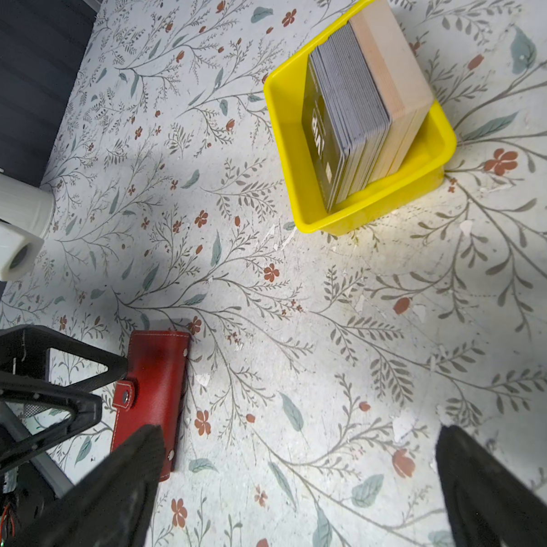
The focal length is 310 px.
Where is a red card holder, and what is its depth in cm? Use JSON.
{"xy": [147, 395], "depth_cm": 24.7}
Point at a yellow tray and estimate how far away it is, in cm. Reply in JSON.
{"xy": [418, 177], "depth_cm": 15.5}
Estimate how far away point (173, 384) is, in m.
0.247
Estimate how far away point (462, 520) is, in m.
0.083
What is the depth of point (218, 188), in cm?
29.3
